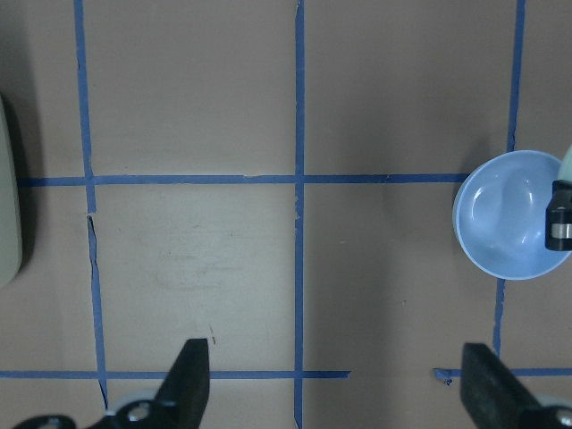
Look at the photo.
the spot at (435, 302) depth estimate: 20 inches.
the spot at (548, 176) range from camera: 17 inches.
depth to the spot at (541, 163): 17 inches.
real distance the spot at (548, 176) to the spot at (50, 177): 22 inches.
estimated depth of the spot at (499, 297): 20 inches.
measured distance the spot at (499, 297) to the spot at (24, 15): 25 inches.
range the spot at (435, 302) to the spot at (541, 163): 8 inches.
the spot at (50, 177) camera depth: 19 inches.
